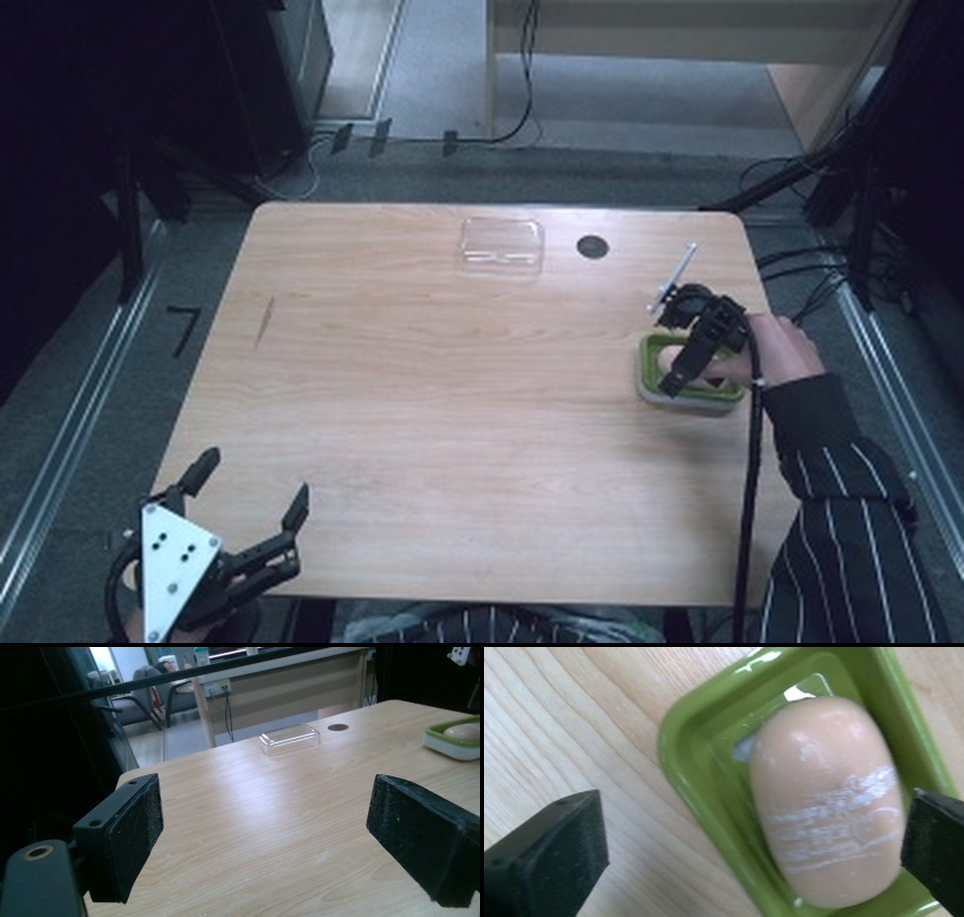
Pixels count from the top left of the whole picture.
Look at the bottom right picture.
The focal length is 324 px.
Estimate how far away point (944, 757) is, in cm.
15.3
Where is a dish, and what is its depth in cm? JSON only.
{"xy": [719, 809], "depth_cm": 12.7}
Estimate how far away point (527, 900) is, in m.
0.060
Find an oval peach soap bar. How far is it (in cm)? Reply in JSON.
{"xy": [826, 800], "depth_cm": 11.8}
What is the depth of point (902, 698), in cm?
11.3
